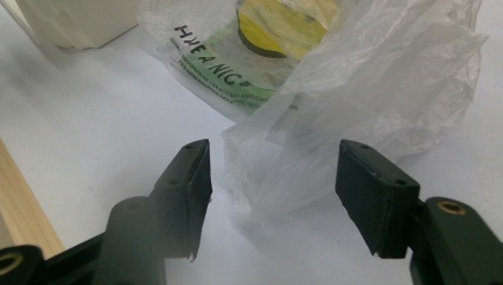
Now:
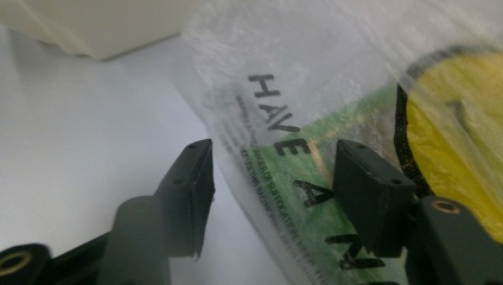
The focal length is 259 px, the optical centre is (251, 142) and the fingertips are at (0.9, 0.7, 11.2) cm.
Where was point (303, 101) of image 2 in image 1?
[201, 31]
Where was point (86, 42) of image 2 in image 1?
[88, 37]
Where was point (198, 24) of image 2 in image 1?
[143, 9]
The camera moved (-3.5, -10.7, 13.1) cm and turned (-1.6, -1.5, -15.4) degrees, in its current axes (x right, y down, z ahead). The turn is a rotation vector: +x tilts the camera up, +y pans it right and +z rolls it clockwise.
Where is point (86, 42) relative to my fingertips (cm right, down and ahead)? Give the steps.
Same point in image 1: (88, 37)
Lens distortion: small
With the camera's turn undone = (88, 37) rotated by (1.6, 1.5, 15.4) degrees = (129, -9)
Shift in y = -9 − 42 = -51 px
Pixels from centre = -9 − 142 = -151 px
Depth = (focal length × move down − pixels from centre × move ahead) / shift = (259 × (-10.7) − (-151) × 13.1) / (-51) = (-2771.3 − (-1978.1)) / (-51) = -793.2 / (-51) = 15.6 cm
Right of the camera ≈ -10.1 cm
Down from the camera ≈ -6.1 cm
Offset = (right, down, depth) − fingertips = (-10.1, -6.1, 15.6) − (0.9, 0.7, 11.2) = (-11.0, -6.8, 4.4) cm
Between the fingers? no
